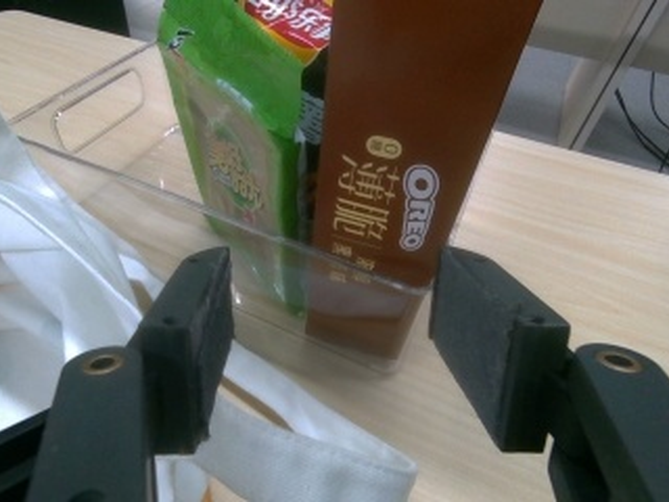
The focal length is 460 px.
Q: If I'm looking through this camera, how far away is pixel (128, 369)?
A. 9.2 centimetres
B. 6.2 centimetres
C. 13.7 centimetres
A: B.
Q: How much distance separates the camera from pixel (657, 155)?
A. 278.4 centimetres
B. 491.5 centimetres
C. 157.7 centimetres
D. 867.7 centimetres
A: C.
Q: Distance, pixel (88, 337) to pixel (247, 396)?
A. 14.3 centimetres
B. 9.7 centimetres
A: B.
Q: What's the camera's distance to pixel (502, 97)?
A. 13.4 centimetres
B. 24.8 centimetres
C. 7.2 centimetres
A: A.
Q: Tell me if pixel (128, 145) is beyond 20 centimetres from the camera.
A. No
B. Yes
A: B.
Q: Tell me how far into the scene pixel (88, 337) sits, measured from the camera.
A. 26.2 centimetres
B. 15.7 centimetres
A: B.
